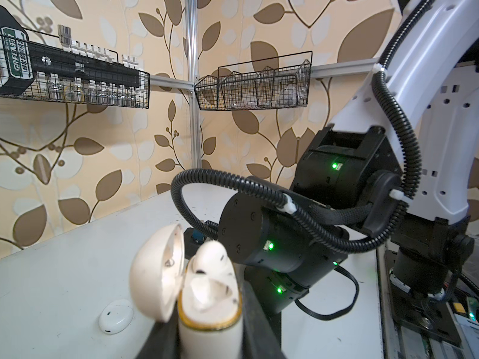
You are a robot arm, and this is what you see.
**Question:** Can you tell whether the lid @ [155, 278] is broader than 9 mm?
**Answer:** yes

